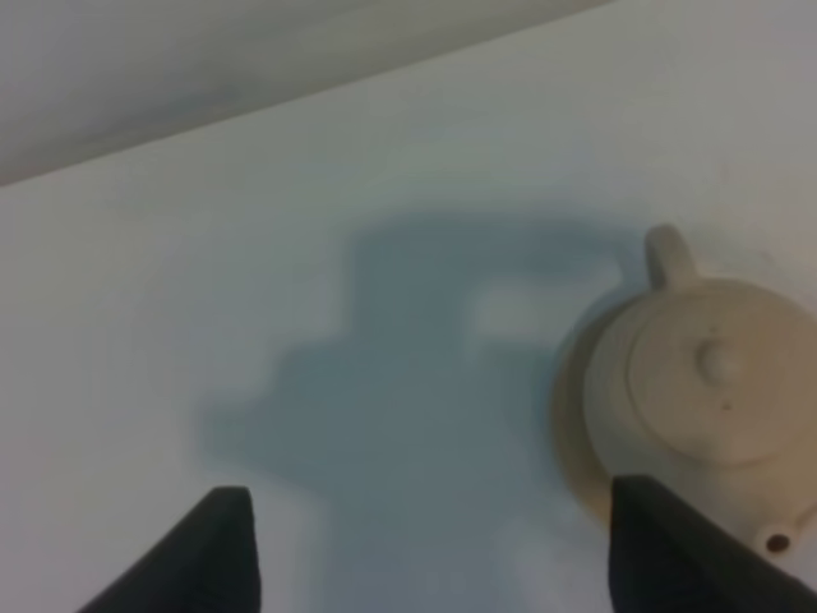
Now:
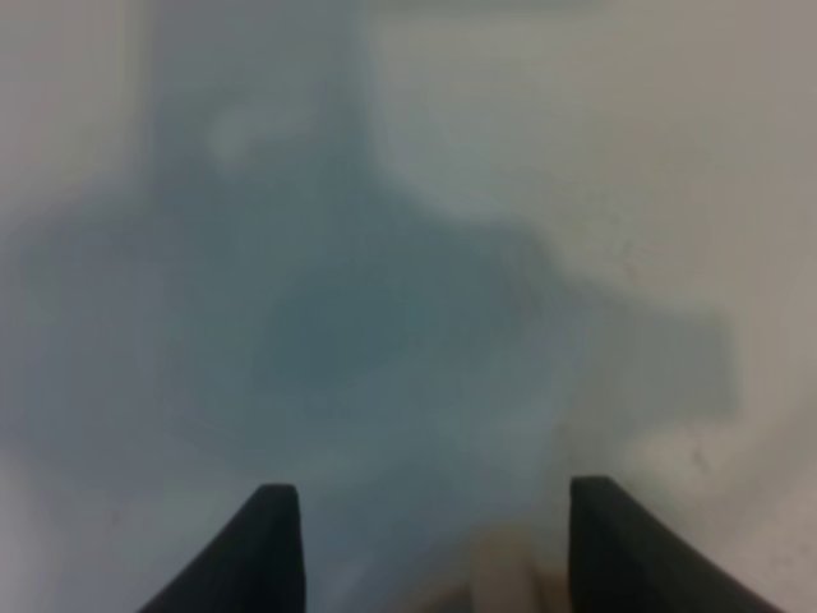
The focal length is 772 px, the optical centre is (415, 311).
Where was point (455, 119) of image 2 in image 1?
[621, 115]
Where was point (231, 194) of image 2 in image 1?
[507, 152]
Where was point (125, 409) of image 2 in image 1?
[453, 248]
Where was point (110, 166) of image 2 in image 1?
[449, 143]
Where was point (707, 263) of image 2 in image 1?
[762, 175]
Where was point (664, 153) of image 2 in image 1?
[735, 125]
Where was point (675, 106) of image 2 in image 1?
[740, 104]
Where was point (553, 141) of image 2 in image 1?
[674, 122]
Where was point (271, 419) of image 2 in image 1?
[526, 252]
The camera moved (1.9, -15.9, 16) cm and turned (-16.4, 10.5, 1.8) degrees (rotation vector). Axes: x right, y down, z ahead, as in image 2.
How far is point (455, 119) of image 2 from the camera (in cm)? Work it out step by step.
Same point in image 1: (621, 115)
Lens distortion: small
With the camera's turn undone = (621, 115) rotated by (16.4, -10.5, -1.8) degrees = (480, -140)
Shift in y = -140 - 119 = -259 px
Pixels from centre = -140 - 311 = -451 px
Depth = (focal length × move down - pixels from centre × move ahead) / shift = (772 × (-15.9) - (-451) × 16) / (-259) = (-12274.8 - (-7216)) / (-259) = -5058.8 / (-259) = 19.5 cm
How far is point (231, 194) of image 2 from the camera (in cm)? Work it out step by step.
Same point in image 1: (507, 152)
Lens distortion: small
With the camera's turn undone = (507, 152) rotated by (16.4, -10.5, -1.8) degrees = (357, -100)
Shift in y = -100 - 194 = -294 px
Pixels from centre = -100 - 311 = -411 px
Depth = (focal length × move down - pixels from centre × move ahead) / shift = (772 × (-15.9) - (-411) × 16) / (-294) = (-12274.8 - (-6576)) / (-294) = -5698.8 / (-294) = 19.4 cm
